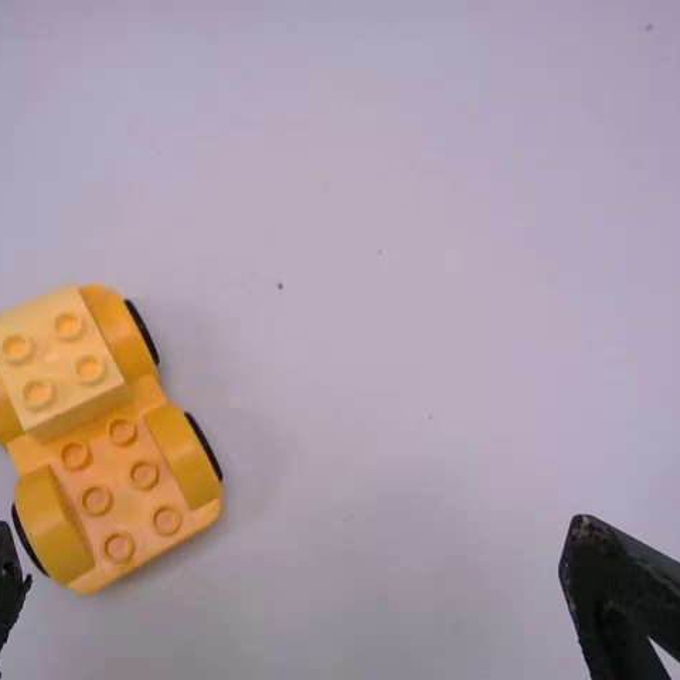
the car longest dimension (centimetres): 8.9
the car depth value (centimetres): 17.5
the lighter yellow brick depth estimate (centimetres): 16.7
